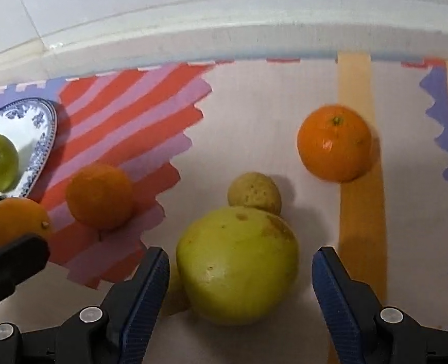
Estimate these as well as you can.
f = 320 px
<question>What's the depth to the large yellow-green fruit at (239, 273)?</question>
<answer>10.4 cm</answer>
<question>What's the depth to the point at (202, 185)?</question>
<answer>18.7 cm</answer>
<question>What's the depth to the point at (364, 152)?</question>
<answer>14.9 cm</answer>
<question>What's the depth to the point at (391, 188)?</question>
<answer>15.6 cm</answer>
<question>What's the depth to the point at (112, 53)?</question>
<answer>27.0 cm</answer>
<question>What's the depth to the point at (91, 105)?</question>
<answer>26.8 cm</answer>
